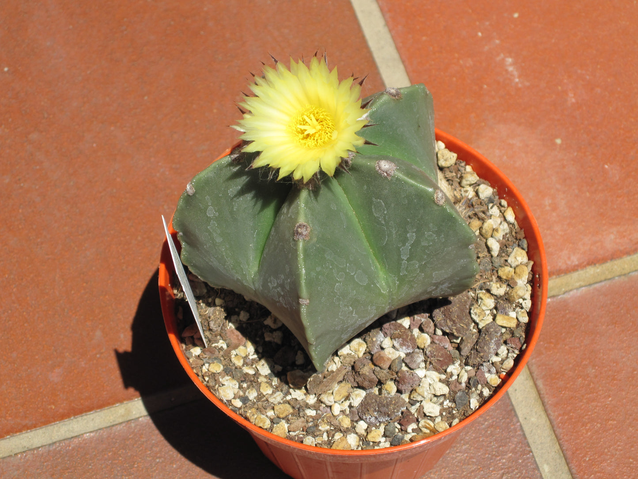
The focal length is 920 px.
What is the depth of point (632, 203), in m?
0.424
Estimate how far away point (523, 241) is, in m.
0.354
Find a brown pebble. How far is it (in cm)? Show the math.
Position in the image: (380, 408)
Edges: (352, 408), (407, 404)
Size in the image = sqrt((407 - 352)^2 + (408 - 404)^2) = 55 px
Actual size ≈ 1.9 cm
Distance from the camera = focal length * actual size / size in the image = 920 * 1.9 / 55 = 31.8 cm
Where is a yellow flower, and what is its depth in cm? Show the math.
Position in the image: (302, 119)
Edges: (237, 129), (366, 110)
Size in the image = sqrt((366 - 237)^2 + (129 - 110)^2) = 130 px
Actual size ≈ 3.9 cm
Distance from the camera = focal length * actual size / size in the image = 920 * 3.9 / 130 = 27.6 cm
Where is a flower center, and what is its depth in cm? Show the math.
Position in the image: (312, 127)
Edges: (290, 121), (336, 133)
Size in the image = sqrt((336 - 290)^2 + (133 - 121)^2) = 48 px
Actual size ≈ 1.4 cm
Distance from the camera = focal length * actual size / size in the image = 920 * 1.4 / 48 = 26.8 cm
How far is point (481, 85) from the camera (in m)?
0.453
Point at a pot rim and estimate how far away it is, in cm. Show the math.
Position in the image: (506, 378)
Edges: (196, 384), (544, 256)
Size in the image = sqrt((544 - 196)^2 + (384 - 256)^2) = 371 px
Actual size ≈ 13.7 cm
Distance from the camera = focal length * actual size / size in the image = 920 * 13.7 / 371 = 34.0 cm
